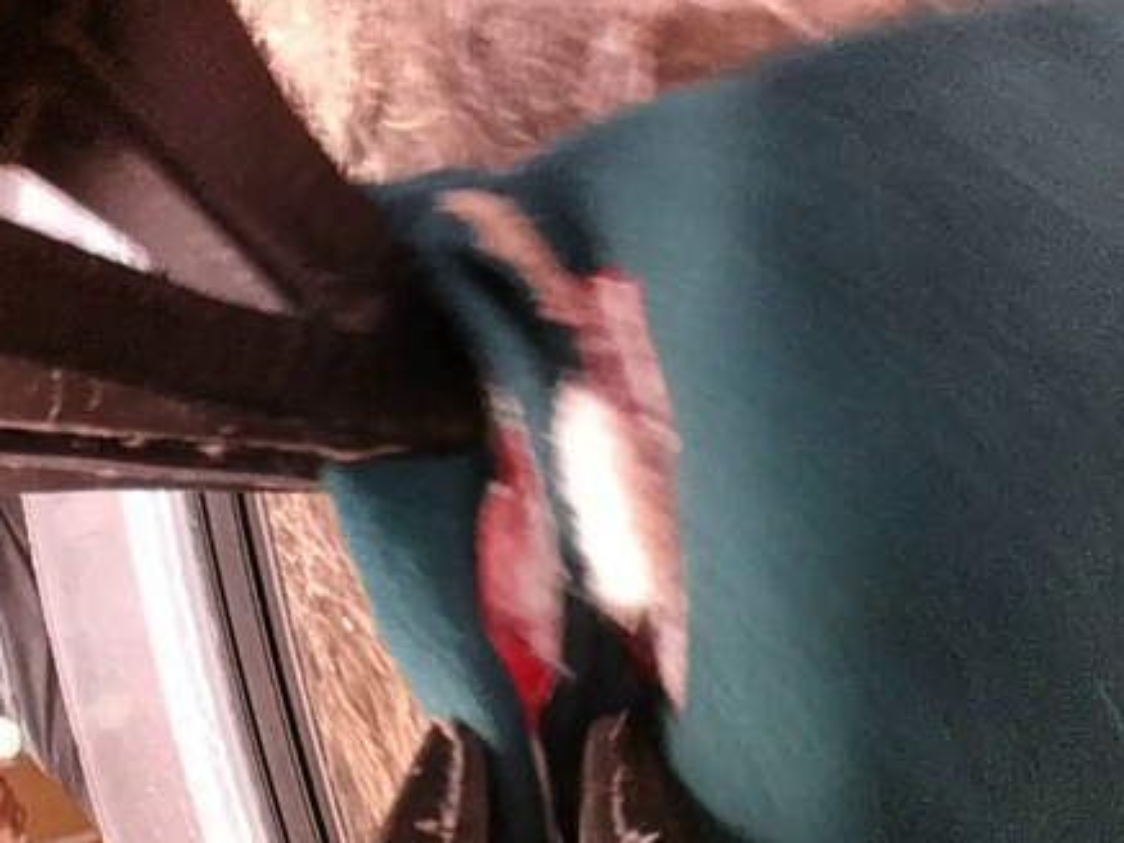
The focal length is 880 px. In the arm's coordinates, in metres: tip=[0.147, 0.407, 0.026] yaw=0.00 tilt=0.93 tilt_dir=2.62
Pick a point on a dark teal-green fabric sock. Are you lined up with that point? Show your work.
Dark teal-green fabric sock: pixel (1004, 283)
Going straight down, the gripper lands at: (541, 768)
Offset right in the picture ≈ 0.036 m
Offset up in the picture ≈ 0.046 m
Picture right, in the arm's axes = (cos(yaw), sin(yaw)) = (cos(0.00), sin(0.00)) = (1.000, 0.000)
Picture up, in the arm's axes = (-sin(yaw), cos(yaw)) = (0.000, 1.000)
Move = offset right × picture right + offset up × picture up = 0.036 × (1.000, 0.000) + 0.046 × (0.000, 1.000) = (0.036, 0.046) m
Goal = tip + move = (0.147, 0.407) + (0.036, 0.046) = (0.183, 0.453) m
Length of the move = √(0.036² + 0.046²) = 0.058 m
Lined up (within 0.02 m)? 0.058 ≥ 0.02, so no
